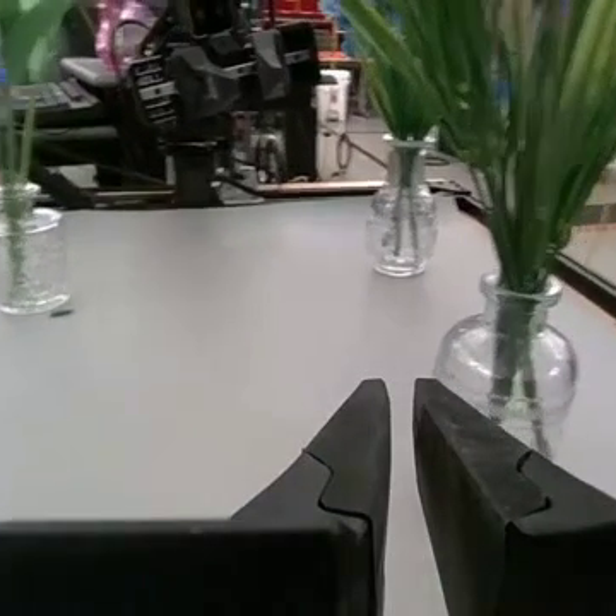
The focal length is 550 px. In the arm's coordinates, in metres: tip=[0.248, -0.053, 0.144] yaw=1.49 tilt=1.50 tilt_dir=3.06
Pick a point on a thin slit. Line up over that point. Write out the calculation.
Thin slit: pixel (401, 411)
Going straight down, the gripper lands: below the picture
Gap right in the picture: about -0.003 m
Gap up in the picture: about -0.018 m (measured parallel to the ground, though from here the point appears above the landing spot)
Picture right, in the arm's axes = (cos(yaw), sin(yaw)) = (cos(1.49), sin(1.49)) = (0.081, 0.997)
Picture up, in the arm's axes = (-sin(yaw), cos(yaw)) = (-0.997, 0.081)
Move = gap right * picture right + gap up * picture up = -0.003 * (0.081, 0.997) + (-0.018) * (-0.997, 0.081) = (0.018, -0.004) m
New position = tip + move = (0.248, -0.053) + (0.018, -0.004) = (0.266, -0.057) m
Distance to move = sqrt(0.018^2 + (-0.004)^2) = 0.018 m
Lined up before the move (within 0.02 m)? 0.018 < 0.02, so yes
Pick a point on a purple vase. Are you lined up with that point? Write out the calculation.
Purple vase: pixel (512, 349)
Going straight down, the gripper lands: below the picture
Gap right in the picture: about 0.067 m
Gap up in the picture: about 0.128 m
Picture right, in the arm's axes = (cos(yaw), sin(yaw)) = (cos(1.49), sin(1.49)) = (0.081, 0.997)
Picture up, in the arm's axes = (-sin(yaw), cos(yaw)) = (-0.997, 0.081)
Move = gap right * picture right + gap up * picture up = 0.067 * (0.081, 0.997) + 0.128 * (-0.997, 0.081) = (-0.122, 0.077) m
New position = tip + move = (0.248, -0.053) + (-0.122, 0.077) = (0.126, 0.024) m
Distance to move = sqrt((-0.122)^2 + 0.077^2) = 0.144 m
Lined up (within 0.02 m)? 0.144 >= 0.02, so no
